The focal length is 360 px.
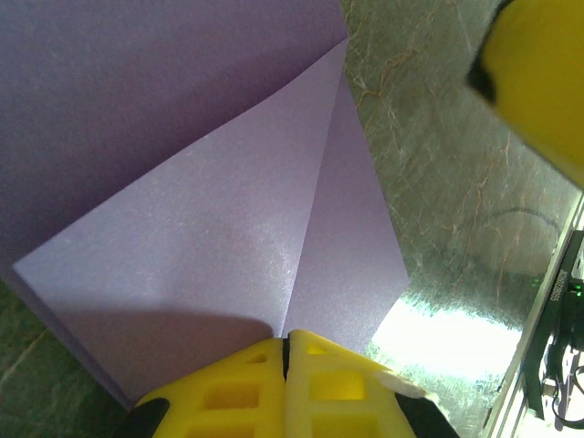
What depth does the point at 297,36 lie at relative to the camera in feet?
0.300

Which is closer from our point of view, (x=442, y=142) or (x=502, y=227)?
(x=442, y=142)

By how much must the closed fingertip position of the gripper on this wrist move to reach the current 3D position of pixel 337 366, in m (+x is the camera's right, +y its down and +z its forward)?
(0.009, -0.005, -0.021)

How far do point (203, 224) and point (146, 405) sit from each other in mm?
35

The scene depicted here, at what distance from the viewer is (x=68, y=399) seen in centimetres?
6.2

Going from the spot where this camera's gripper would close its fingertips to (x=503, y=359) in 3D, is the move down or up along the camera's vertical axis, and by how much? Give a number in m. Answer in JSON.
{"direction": "down", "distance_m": 0.060}

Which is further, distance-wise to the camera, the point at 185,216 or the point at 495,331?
the point at 495,331

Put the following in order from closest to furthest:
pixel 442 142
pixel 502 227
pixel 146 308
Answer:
pixel 146 308, pixel 442 142, pixel 502 227

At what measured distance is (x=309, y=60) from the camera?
0.310 ft

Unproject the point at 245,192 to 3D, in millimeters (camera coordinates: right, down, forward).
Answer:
(-10, -6, 82)

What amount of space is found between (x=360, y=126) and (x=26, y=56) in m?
0.086

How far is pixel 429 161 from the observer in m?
0.147

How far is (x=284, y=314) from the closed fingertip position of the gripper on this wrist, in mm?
10

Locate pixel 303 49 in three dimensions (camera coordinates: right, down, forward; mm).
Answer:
(4, -44, 93)

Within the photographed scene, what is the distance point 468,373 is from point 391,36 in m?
0.177

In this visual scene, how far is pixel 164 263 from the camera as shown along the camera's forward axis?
0.227 feet

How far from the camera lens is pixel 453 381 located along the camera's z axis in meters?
0.182

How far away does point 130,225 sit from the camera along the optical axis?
6.4cm

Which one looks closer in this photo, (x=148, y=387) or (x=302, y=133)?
(x=148, y=387)

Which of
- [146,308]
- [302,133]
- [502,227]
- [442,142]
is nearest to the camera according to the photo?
[146,308]

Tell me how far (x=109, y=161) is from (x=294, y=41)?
0.056 metres

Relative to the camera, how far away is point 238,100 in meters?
0.081

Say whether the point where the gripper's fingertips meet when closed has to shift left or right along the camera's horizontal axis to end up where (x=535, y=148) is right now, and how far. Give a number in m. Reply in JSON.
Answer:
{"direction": "right", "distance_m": 0.038}

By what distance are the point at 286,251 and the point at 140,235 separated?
3.9 centimetres

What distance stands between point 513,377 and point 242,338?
265mm

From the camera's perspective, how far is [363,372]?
70 millimetres

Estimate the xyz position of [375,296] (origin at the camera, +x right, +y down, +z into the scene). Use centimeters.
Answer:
(3.1, 2.7, 12.6)
